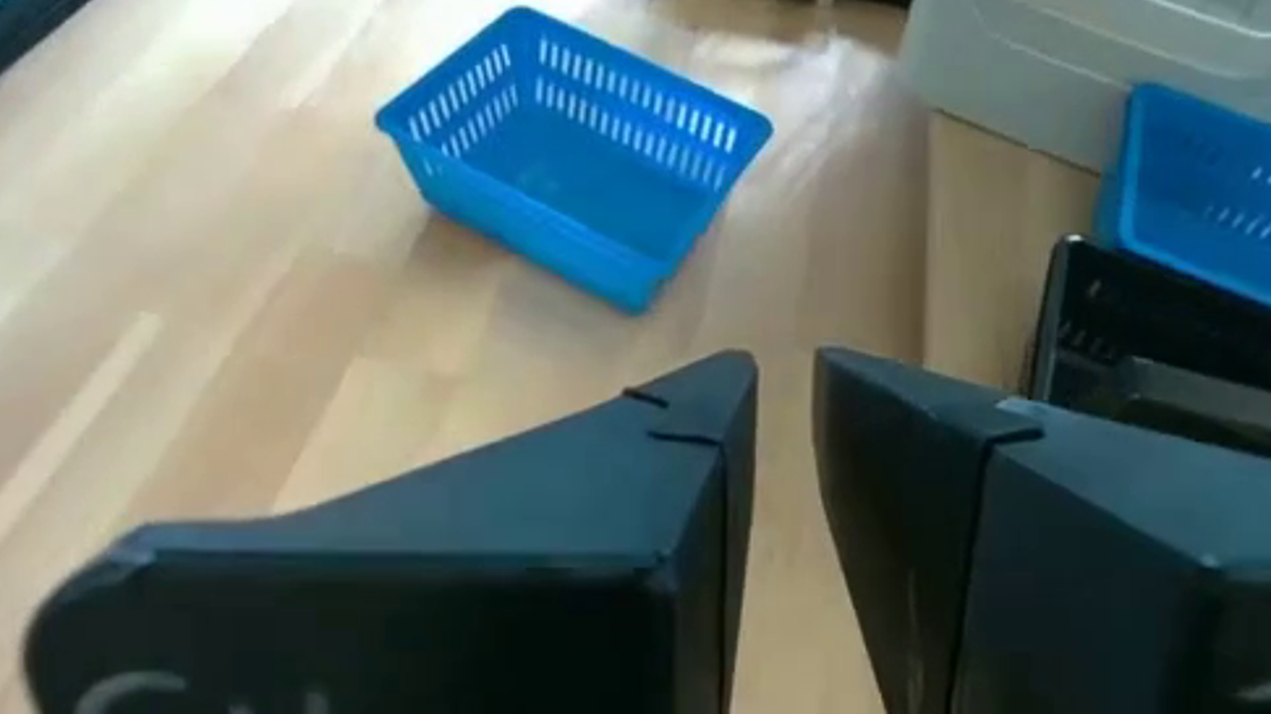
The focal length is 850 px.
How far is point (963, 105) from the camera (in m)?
0.480
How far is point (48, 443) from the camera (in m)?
0.331
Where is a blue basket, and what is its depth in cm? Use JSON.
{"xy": [574, 150], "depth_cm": 47.9}
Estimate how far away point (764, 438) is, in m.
0.384
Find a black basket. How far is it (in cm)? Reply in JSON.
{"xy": [1125, 309], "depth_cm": 34.5}
